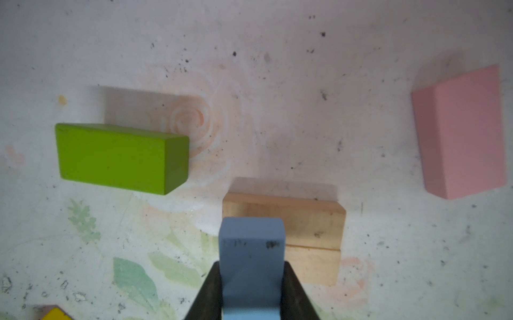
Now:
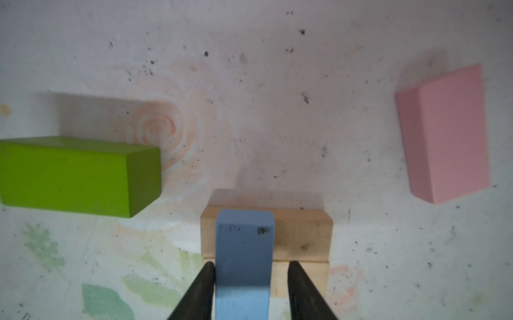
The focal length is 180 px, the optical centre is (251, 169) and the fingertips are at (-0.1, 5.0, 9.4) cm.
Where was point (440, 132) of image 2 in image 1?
[455, 130]
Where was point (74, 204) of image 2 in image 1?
[118, 181]
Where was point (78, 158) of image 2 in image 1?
[125, 140]
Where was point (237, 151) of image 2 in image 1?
[257, 143]
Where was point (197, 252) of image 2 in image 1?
[216, 235]
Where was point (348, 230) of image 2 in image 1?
[360, 223]
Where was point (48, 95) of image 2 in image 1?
[98, 88]
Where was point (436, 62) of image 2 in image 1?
[453, 62]
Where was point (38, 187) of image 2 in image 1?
[90, 164]
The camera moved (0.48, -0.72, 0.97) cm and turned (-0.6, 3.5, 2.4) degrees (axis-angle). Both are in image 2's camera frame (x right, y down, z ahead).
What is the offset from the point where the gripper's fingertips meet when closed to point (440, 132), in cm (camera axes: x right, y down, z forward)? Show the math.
Same point in image 1: (455, 130)
Lens distortion: small
Without the rotation = (455, 130) rotated by (0.6, -3.5, -2.4) degrees = (430, 123)
Disparity in x = 430 - 440 = -10 px
Pixels from centre = 430 - 251 = 179 px
Depth = (focal length · move right - pixels from centre · move ahead) / disparity = (180 · 0.48 - 179 · 0.97) / (-10) = (86.4 - 173.63) / (-10) = -87.23 / (-10) = 8.7 cm
Right of the camera = (x - centre x) · depth / focal length = (440 - 251) · 8.7 / 180 = 9.1 cm
Down from the camera = (y - centre y) · depth / focal length = (132 - 169) · 8.7 / 180 = -1.8 cm
From the fingertips = (right, down, depth) - fingertips = (9.1, -1.8, 8.7) - (-0.1, 5.0, 9.4) = (9.2, -6.8, -0.7) cm
Between the fingers? no
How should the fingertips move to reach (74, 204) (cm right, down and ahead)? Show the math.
Same point in image 1: (118, 181)
Lens distortion: small
Without the rotation = (118, 181) rotated by (0.6, -3.5, -2.4) degrees = (101, 186)
Disparity in x = 101 - 74 = 27 px
Pixels from centre = 101 - 251 = -150 px
Depth = (focal length · move right - pixels from centre · move ahead) / disparity = (180 · 0.48 - (-150) · 0.97) / 27 = (86.4 - (-145.5)) / 27 = 231.9 / 27 = 8.6 cm
Right of the camera = (x - centre x) · depth / focal length = (74 - 251) · 8.6 / 180 = -8.5 cm
Down from the camera = (y - centre y) · depth / focal length = (204 - 169) · 8.6 / 180 = 1.7 cm
From the fingertips = (right, down, depth) - fingertips = (-8.5, 1.7, 8.6) - (-0.1, 5.0, 9.4) = (-8.4, -3.3, -0.8) cm
Between the fingers? no
